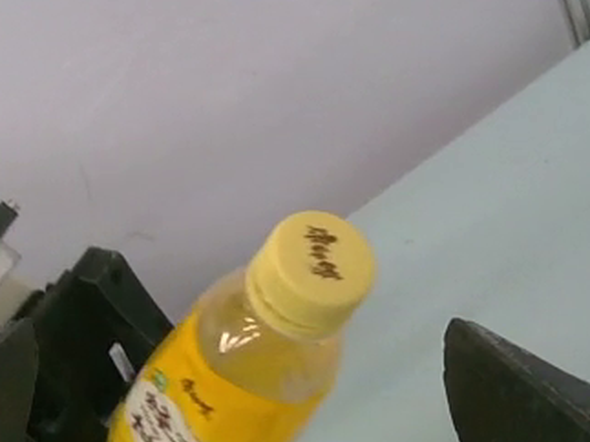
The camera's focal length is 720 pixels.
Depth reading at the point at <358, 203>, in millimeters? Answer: 943 millimeters.
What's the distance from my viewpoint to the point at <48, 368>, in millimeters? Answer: 312 millimeters.
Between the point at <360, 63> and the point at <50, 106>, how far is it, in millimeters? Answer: 361 millimeters.
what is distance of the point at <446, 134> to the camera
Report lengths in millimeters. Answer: 947 millimeters.
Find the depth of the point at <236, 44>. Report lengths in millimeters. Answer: 799 millimeters.
